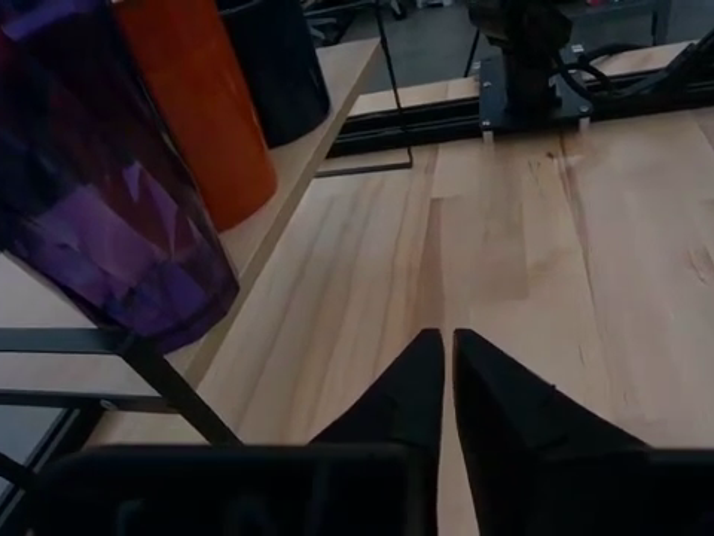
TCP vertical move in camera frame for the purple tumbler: up
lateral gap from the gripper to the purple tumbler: left: 5.0 inches
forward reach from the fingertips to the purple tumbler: 2.5 inches
